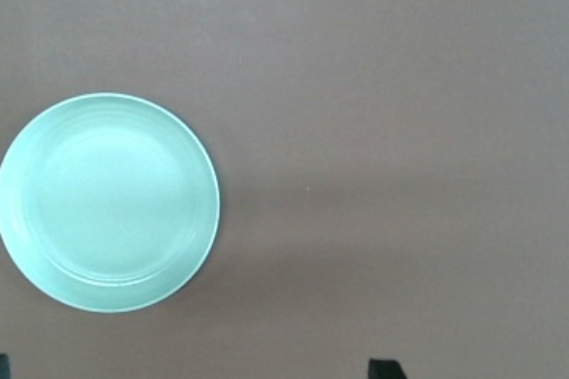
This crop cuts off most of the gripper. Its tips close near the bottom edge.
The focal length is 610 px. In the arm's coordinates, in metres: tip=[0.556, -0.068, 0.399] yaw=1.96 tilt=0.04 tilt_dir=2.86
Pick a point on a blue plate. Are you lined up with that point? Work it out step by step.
Blue plate: pixel (107, 194)
Going straight down, the gripper lands at: (207, 182)
Gap right in the image: about -0.093 m
Gap up in the image: about -0.013 m
Image right, in the arm's axes = (cos(yaw), sin(yaw)) = (cos(1.96), sin(1.96)) = (-0.379, 0.925)
Image up, in the arm's axes = (-sin(yaw), cos(yaw)) = (-0.925, -0.379)
Move = gap right * image right + gap up * image up = -0.093 * (-0.379, 0.925) + (-0.013) * (-0.925, -0.379) = (0.047, -0.081) m
Goal = tip + move = (0.556, -0.068) + (0.047, -0.081) = (0.603, -0.149) m
Length of the move = sqrt(0.047^2 + (-0.081)^2) = 0.094 m
Lined up (within 0.02 m)? 0.094 >= 0.02, so no
